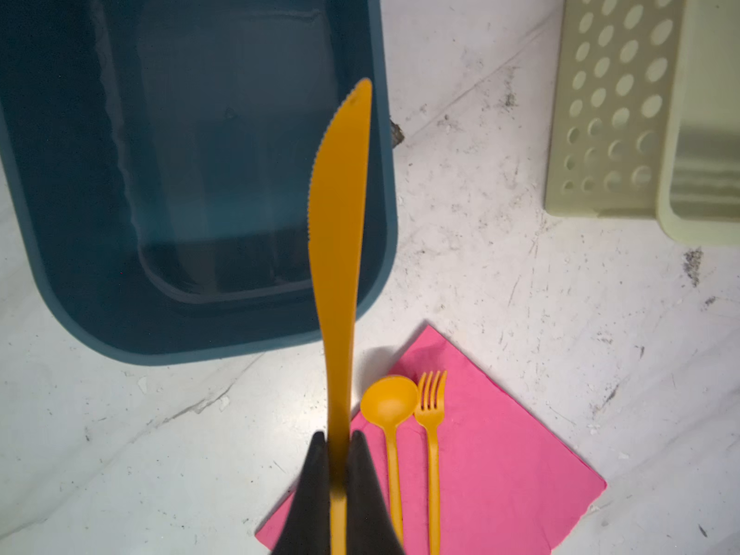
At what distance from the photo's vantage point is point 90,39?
160 mm

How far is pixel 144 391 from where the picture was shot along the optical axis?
0.660ft

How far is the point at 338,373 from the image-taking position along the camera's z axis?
87 millimetres

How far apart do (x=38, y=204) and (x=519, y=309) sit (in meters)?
0.284

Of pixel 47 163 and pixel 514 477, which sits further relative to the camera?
pixel 514 477

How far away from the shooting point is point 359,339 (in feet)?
0.728

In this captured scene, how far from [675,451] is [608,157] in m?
0.250

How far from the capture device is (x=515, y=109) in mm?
218

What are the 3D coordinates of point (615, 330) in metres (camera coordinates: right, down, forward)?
(0.184, 0.038, 0.257)

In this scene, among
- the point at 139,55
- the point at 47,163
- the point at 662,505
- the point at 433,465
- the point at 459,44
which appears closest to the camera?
the point at 47,163

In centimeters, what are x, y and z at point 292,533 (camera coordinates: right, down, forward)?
(-1.5, 4.6, 6.0)

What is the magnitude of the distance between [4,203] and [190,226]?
0.372 ft

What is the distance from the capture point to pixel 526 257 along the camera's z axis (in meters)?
0.235

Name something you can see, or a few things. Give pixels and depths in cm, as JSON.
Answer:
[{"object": "knife", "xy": [339, 216], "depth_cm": 7.9}, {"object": "spoon", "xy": [389, 401], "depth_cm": 21.8}, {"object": "paper napkin", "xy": [504, 457], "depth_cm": 25.3}]

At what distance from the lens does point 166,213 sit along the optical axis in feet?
0.603

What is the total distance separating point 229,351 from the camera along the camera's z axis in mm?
143

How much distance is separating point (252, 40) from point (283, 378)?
203 millimetres

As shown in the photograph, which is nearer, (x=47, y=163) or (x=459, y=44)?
(x=47, y=163)
